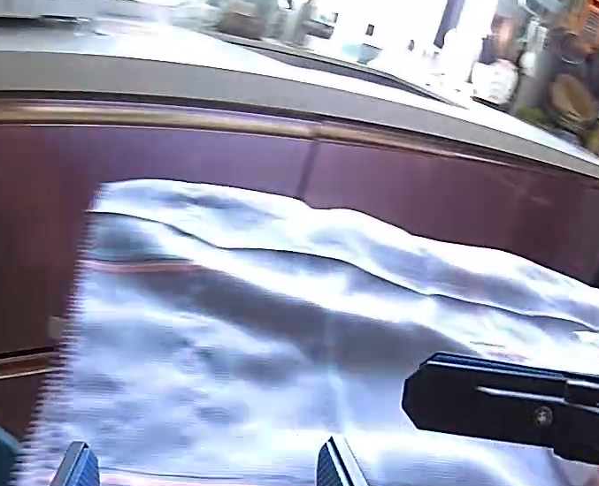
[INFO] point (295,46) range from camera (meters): 1.24
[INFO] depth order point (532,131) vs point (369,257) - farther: point (532,131)
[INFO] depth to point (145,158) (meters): 0.58
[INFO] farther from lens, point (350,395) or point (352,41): point (352,41)
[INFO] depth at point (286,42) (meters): 1.22
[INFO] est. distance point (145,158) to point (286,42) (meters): 0.76
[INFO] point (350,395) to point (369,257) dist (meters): 0.15
